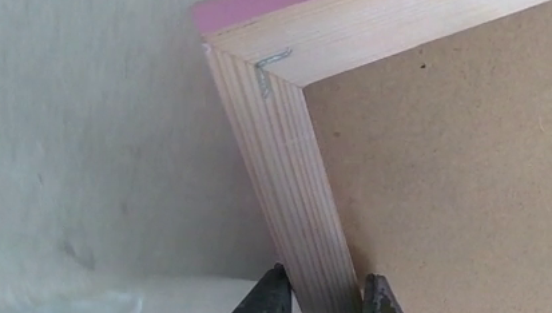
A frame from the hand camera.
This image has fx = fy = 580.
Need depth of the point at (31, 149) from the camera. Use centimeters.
12.4 cm
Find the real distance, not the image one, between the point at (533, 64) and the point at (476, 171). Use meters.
0.032 m
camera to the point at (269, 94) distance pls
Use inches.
5.0 in
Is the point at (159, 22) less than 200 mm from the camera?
yes
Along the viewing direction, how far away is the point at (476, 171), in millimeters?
150 mm
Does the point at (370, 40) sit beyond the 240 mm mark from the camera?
no
